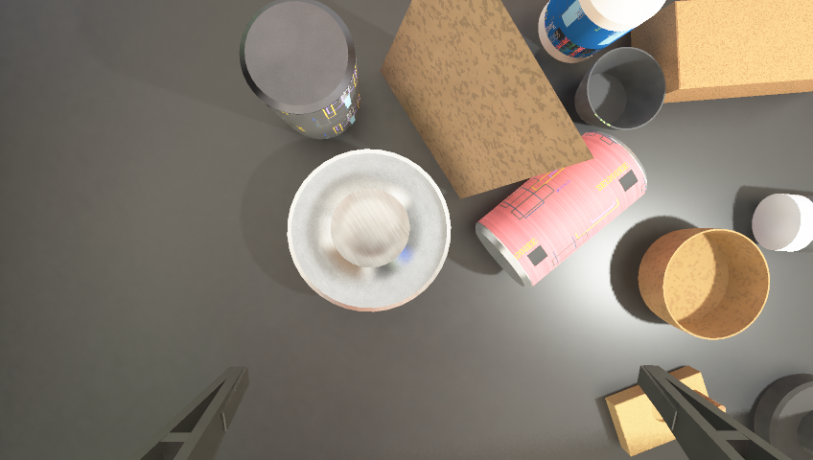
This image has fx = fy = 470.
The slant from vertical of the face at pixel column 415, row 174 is 21 deg.
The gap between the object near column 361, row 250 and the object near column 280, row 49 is 1.9 cm.
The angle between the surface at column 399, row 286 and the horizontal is 58 deg.
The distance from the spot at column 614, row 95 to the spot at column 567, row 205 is 12.8 cm.
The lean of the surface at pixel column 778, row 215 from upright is 0 deg.
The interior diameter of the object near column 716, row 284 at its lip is 8.8 cm.
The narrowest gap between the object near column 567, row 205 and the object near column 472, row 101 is 1.5 cm.
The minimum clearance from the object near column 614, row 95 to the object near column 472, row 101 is 8.0 cm.
